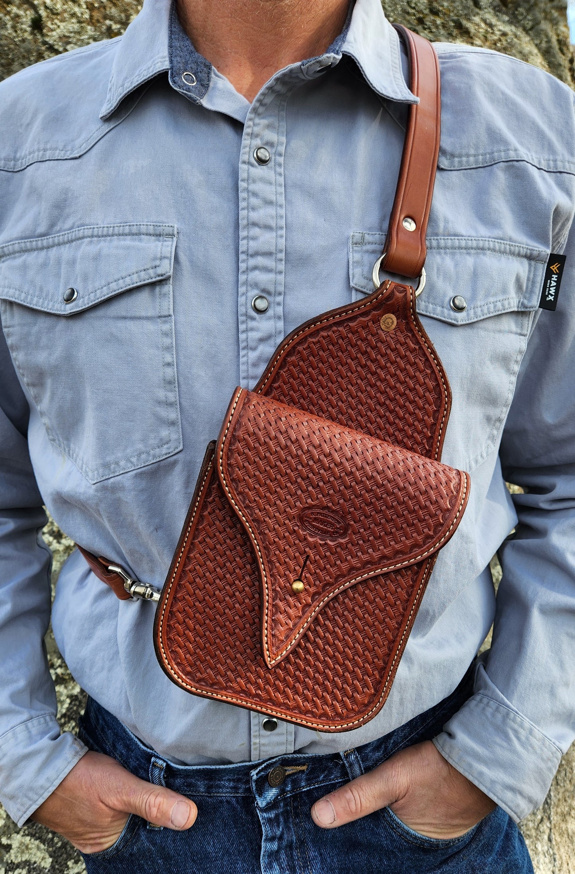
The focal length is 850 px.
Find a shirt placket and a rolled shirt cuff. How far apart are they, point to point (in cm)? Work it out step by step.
Shirt placket: pixel (264, 287), depth ≈ 63.7 cm
Rolled shirt cuff: pixel (499, 751), depth ≈ 71.3 cm
Difference in the image plane ≈ 42.3 cm
Depth difference = 71.3 − 63.7 = 7.6 cm
Total distance = √(difference in the image plane² + depth difference²) = √(42.3² + 7.6²) = 43.0 cm
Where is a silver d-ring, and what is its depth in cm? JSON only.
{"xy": [379, 282], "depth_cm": 63.9}
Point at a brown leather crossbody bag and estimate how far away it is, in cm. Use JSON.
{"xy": [323, 494], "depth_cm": 59.7}
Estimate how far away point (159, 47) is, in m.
0.65
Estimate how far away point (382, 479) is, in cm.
60.0
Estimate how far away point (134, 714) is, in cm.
69.1
